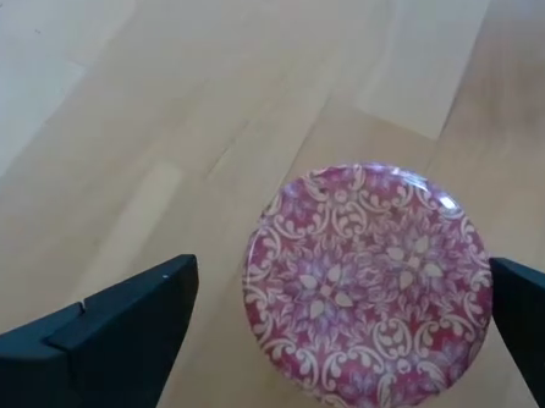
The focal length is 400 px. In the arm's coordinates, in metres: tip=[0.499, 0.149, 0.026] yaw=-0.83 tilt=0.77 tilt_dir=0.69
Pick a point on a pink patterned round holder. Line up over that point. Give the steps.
Pink patterned round holder: pixel (368, 277)
Where the gripper would land: (339, 273)
Error right in the picture ≈ 0.006 m
Error up in the picture ≈ -0.004 m
Picture right, in the arm's axes = (cos(yaw), sin(yaw)) = (cos(-0.83), sin(-0.83)) = (0.675, -0.738)
Picture up, in the arm's axes = (-sin(yaw), cos(yaw)) = (0.738, 0.675)
Move = error right * picture right + error up * picture up = 0.006 * (0.675, -0.738) + (-0.004) * (0.738, 0.675) = (0.001, -0.007) m
New position = tip + move = (0.499, 0.149) + (0.001, -0.007) = (0.500, 0.142) m
Distance to move = sqrt(0.001^2 + (-0.007)^2) = 0.007 m
Already lined up (within 0.02 m)? 0.007 < 0.02, so yes
